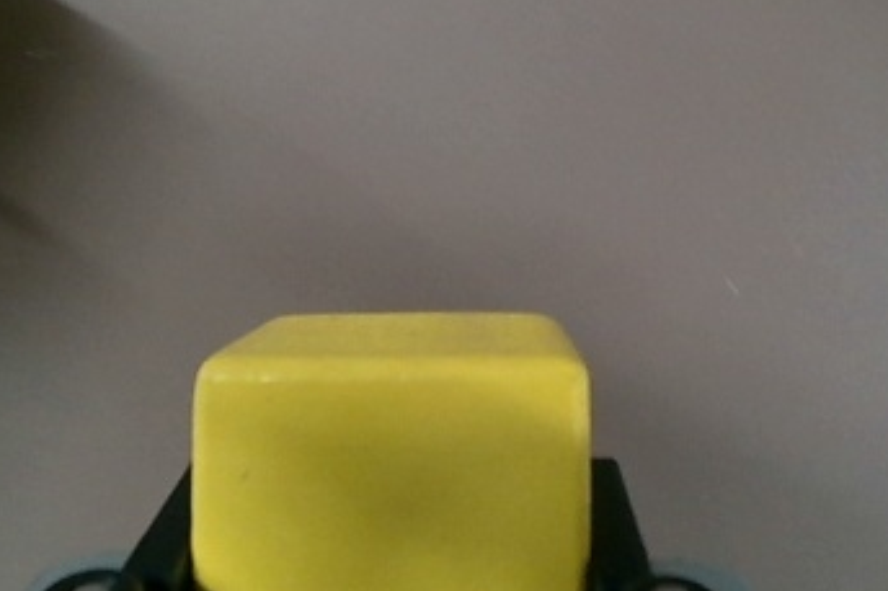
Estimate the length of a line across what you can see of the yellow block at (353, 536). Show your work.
Real size ≈ 4.7 cm
Opposite edges: (194, 536), (587, 536)
Size in pixels = 587 − 194 = 393 px
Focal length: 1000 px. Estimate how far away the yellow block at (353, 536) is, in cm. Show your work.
Distance = focal length × real size / size in pixels = 1000 × 4.7 / 393 = 12.0 cm
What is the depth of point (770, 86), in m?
0.456
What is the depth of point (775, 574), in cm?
47.9
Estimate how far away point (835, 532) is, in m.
0.477
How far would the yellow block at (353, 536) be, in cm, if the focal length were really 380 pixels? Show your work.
Distance = focal length × real size / size in pixels = 380 × 4.7 / 393 = 4.5 cm
